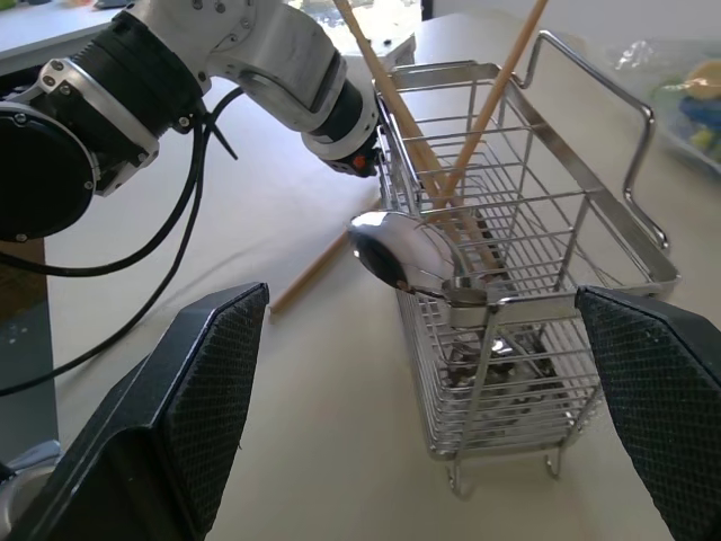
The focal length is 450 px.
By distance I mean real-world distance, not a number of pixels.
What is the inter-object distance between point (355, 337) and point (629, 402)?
9.53 inches

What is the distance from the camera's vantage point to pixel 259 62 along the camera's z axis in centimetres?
25.2

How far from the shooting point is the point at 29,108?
194 millimetres

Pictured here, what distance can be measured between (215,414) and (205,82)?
0.23 meters

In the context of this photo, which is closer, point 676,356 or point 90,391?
point 676,356

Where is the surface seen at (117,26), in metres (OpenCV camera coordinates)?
(-0.121, -0.124, 0.221)

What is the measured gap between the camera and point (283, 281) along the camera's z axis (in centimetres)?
36.4

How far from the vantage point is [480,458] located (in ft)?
0.79

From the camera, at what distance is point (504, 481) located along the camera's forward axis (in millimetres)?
238

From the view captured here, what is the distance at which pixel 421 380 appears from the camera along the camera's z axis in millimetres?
286

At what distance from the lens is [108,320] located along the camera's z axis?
1.145 ft

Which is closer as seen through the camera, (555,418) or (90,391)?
(555,418)

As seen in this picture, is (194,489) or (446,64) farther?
(446,64)

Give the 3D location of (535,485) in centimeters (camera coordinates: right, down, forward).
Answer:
(9.6, 11.5, 23.5)

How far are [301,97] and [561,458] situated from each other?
262mm

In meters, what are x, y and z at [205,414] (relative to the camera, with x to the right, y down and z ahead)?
(-0.023, 0.022, 0.067)

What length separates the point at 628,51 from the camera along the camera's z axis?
1.605 ft

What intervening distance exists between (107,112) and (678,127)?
0.48m

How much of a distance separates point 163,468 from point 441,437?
0.652ft

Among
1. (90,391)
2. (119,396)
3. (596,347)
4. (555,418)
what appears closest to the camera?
(119,396)

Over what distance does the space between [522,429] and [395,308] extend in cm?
13.5

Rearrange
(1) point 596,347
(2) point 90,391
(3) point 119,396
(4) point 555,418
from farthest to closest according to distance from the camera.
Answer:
(2) point 90,391, (4) point 555,418, (1) point 596,347, (3) point 119,396

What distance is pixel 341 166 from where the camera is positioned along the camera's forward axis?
37.8cm
